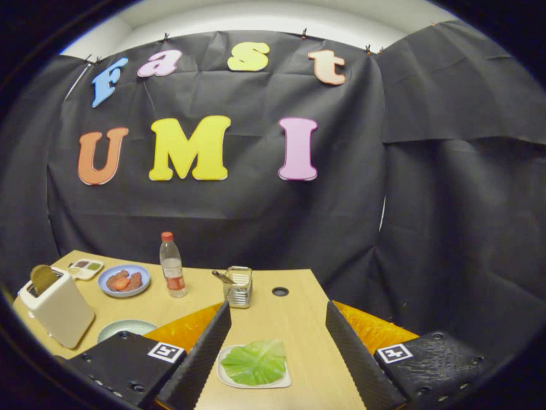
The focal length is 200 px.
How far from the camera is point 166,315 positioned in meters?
0.422

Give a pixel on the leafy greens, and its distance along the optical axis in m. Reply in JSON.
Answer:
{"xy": [255, 361], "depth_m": 0.281}

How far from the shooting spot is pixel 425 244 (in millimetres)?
580

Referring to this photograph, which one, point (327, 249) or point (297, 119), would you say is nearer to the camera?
point (297, 119)

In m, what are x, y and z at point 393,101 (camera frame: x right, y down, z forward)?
(0.571, -0.592, 0.728)

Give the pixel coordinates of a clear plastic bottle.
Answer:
(171, 265)

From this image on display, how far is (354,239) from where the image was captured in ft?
2.848

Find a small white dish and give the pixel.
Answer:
[85,268]

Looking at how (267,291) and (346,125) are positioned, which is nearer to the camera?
(267,291)

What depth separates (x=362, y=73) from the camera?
77.9cm

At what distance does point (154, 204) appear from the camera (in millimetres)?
794

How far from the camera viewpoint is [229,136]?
0.796 meters

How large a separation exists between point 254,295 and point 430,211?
707mm

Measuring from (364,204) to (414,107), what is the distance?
576 mm

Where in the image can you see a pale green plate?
(127,326)

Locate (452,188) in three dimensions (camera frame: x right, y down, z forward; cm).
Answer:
(61.4, -7.8, 48.5)

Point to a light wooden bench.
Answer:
(309, 380)

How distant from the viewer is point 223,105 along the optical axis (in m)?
0.770

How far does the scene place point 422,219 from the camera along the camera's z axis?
61.2cm

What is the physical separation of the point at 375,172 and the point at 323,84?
55.5 centimetres

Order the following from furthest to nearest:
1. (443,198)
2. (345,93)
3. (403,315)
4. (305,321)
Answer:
(345,93), (403,315), (443,198), (305,321)

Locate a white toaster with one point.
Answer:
(57, 305)

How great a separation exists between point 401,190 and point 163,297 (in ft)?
3.296
